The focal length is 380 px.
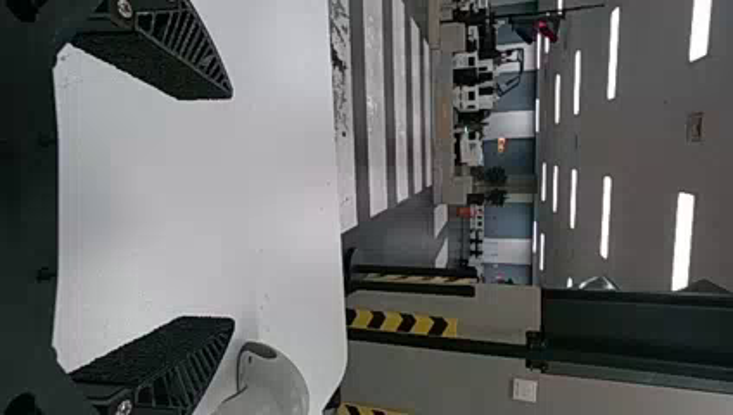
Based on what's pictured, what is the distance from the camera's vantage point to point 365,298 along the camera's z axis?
8.505 feet

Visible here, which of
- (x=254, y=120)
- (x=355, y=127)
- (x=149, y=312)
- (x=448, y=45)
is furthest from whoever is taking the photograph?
(x=448, y=45)

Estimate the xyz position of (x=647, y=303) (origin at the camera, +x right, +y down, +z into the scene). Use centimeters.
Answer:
(96.4, 34.2, 130.4)

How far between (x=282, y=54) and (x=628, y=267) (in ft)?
18.218

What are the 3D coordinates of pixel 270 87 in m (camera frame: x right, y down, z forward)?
(-0.112, -0.130, 0.411)

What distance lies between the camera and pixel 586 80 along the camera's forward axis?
687.1 centimetres

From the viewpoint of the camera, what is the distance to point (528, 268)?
12682mm

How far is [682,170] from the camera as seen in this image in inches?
135.64

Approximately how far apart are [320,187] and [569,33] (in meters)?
9.712

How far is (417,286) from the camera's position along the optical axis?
2232 mm

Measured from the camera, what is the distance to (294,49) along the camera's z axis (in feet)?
1.507

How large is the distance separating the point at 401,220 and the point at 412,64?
1986 mm

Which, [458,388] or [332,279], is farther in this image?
[458,388]

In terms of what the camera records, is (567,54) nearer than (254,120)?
No

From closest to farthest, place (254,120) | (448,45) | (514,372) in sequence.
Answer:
1. (254,120)
2. (514,372)
3. (448,45)

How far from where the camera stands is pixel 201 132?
12.39 inches

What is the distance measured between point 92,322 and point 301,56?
0.369m

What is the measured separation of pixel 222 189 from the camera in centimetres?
33.9

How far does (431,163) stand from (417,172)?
132.5 centimetres

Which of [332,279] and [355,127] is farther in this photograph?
[355,127]

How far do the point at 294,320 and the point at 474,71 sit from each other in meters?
9.085

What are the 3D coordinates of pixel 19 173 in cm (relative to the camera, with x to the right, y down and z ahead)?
(-8.5, -0.8, 9.0)

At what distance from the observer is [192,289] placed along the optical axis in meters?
0.304
